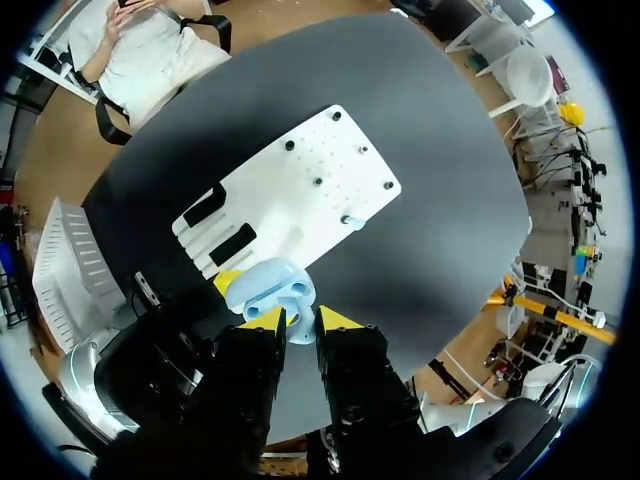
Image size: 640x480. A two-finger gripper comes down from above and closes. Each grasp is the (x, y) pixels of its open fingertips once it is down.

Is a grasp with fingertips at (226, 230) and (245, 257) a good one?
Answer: Yes

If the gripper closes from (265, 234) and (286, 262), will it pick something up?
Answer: No

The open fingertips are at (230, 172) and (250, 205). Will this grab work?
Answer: No

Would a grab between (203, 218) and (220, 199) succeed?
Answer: No

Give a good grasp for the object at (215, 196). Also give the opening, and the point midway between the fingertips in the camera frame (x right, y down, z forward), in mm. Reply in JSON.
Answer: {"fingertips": [[201, 194], [219, 219]], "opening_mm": 43, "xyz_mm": [-127, -34, 251]}

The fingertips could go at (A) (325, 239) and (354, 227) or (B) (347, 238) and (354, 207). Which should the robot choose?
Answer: B

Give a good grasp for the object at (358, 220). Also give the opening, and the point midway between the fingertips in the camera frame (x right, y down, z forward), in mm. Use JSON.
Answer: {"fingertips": [[346, 236], [354, 209]], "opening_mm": 37, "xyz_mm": [54, -14, 271]}

